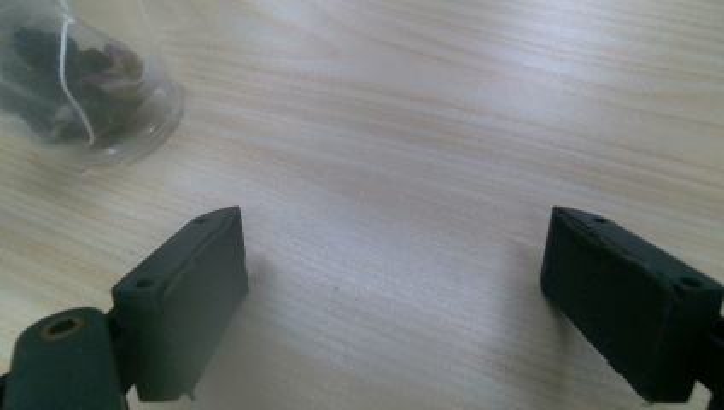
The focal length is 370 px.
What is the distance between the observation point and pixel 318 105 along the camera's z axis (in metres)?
0.133

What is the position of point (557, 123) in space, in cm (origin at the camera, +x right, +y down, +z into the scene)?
(6.8, -2.8, 12.9)

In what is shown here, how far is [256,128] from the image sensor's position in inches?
5.04

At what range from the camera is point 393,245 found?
0.107m

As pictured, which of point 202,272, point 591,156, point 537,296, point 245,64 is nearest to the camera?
point 202,272

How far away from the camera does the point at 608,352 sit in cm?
6.6

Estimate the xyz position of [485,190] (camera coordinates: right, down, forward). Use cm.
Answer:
(3.9, -0.4, 11.6)

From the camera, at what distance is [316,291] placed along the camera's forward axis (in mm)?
101

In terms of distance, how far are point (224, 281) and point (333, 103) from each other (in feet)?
0.256

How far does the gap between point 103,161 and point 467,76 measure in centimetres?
13.0

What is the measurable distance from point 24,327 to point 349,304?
8.5 cm

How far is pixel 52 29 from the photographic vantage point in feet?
0.321

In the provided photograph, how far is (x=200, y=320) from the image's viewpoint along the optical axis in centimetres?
7.0

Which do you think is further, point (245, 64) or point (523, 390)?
point (245, 64)

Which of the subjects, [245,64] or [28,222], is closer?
[28,222]

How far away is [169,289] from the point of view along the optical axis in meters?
0.060

